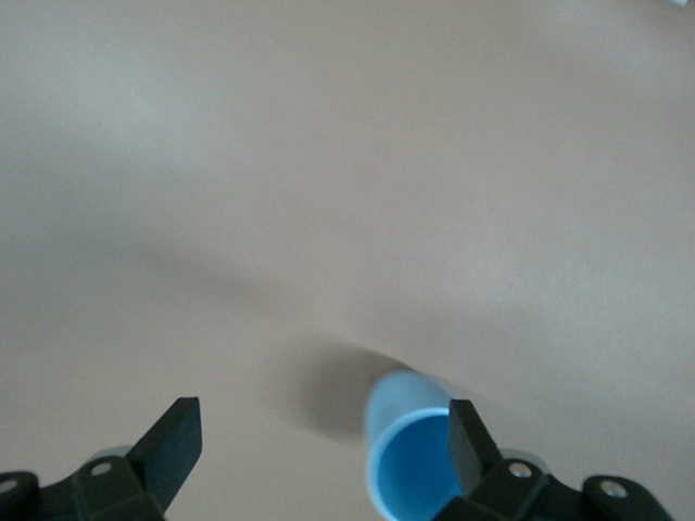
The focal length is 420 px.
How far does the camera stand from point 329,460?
33.7cm

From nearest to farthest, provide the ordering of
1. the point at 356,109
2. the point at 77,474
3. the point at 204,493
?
the point at 77,474, the point at 356,109, the point at 204,493

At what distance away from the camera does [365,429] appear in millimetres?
337

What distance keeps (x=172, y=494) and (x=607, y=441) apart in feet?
1.169

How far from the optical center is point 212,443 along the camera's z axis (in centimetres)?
33.1

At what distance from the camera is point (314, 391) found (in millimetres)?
332

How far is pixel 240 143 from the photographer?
31.2 centimetres

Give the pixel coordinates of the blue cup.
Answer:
[404, 461]

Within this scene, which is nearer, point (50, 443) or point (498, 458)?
point (498, 458)

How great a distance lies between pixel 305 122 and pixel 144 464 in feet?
0.842

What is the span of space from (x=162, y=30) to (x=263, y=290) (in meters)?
0.202

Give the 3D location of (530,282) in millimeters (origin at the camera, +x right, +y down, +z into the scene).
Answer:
(143, 14, 333)

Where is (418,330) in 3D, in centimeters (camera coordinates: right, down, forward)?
(5.3, 5.1, 33.2)

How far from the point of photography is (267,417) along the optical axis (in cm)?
33.1

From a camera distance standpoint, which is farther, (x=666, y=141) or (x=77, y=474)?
(x=666, y=141)

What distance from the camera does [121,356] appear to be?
1.053 feet

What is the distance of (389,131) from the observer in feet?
1.039

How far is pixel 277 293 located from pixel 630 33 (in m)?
0.335
